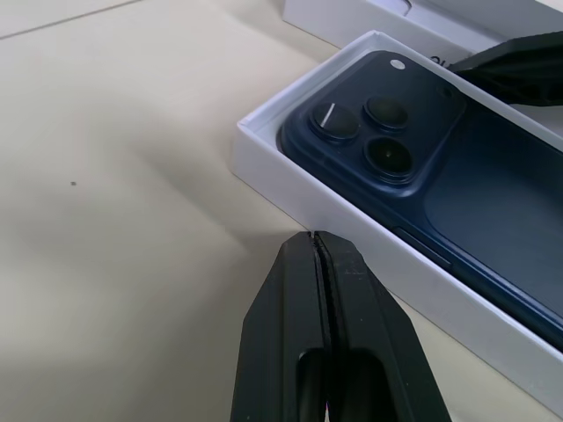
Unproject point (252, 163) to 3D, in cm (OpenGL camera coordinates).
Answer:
(-0.9, 1.4, -10.4)

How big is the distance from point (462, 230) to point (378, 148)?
1.23 inches

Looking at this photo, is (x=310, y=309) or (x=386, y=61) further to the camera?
(x=386, y=61)

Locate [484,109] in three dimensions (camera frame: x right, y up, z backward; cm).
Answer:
(7.7, 3.9, -13.1)

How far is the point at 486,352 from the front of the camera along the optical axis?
3.72 inches

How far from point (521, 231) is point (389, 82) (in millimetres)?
65

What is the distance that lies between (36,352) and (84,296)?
1.5 cm

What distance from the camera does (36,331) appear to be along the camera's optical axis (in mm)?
78

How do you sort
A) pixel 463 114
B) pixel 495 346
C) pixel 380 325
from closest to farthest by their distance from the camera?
pixel 380 325
pixel 495 346
pixel 463 114

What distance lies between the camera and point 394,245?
0.088 metres

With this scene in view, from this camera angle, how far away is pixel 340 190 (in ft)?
0.312

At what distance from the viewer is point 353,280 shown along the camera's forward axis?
0.068 metres

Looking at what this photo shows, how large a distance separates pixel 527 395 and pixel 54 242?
0.134 meters

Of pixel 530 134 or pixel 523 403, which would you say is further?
pixel 530 134

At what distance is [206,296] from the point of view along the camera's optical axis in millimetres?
90

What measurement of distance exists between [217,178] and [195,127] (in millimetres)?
22

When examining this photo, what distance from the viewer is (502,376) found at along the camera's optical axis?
9.6cm

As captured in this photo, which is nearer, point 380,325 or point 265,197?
point 380,325

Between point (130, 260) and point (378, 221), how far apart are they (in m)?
0.066

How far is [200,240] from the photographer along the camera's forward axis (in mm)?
99

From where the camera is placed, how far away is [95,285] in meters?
0.086

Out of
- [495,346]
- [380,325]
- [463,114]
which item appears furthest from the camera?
[463,114]

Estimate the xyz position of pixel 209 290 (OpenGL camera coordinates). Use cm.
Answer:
(-1.9, -2.1, -9.1)
